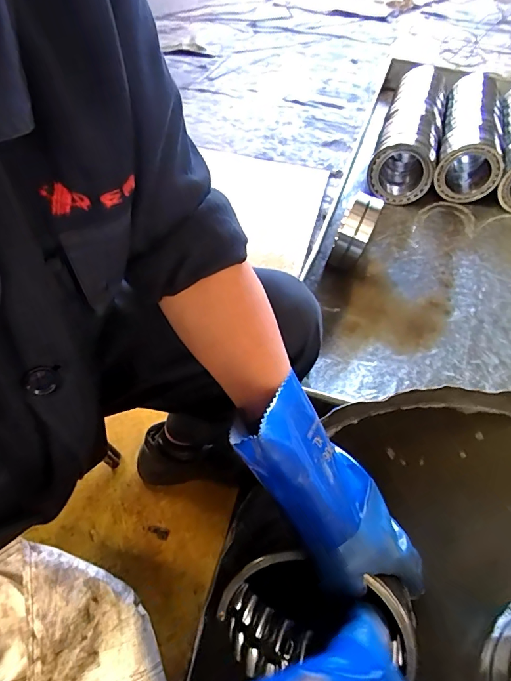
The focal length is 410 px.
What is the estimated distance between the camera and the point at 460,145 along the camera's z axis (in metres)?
1.054

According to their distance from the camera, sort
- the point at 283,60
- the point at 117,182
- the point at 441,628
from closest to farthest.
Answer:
the point at 117,182, the point at 441,628, the point at 283,60

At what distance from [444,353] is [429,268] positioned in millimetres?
242

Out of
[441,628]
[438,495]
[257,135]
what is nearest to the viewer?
[441,628]

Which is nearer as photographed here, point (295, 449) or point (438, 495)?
point (295, 449)

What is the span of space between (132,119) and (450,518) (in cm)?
45.2

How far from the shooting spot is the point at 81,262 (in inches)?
10.59

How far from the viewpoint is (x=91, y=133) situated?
21.9cm

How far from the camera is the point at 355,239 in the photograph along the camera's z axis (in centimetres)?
83.3

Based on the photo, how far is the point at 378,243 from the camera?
1.010 metres

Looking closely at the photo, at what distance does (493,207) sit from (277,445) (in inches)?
42.01

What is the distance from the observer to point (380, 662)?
0.869 feet

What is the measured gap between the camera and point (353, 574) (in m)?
0.313

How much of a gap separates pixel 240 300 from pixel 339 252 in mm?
548

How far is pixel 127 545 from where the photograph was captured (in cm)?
68.6

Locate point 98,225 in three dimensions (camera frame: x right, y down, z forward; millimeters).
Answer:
(-98, -72, 256)

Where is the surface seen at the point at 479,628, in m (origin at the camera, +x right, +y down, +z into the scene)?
(0.200, 0.258, 0.365)

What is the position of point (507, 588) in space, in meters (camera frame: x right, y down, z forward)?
(0.235, 0.231, 0.380)

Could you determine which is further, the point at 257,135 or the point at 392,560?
the point at 257,135

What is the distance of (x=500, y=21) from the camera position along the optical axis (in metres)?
1.963

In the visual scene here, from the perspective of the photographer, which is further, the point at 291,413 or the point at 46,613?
the point at 46,613

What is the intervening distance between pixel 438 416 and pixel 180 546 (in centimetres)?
47.0

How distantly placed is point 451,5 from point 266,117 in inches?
56.75
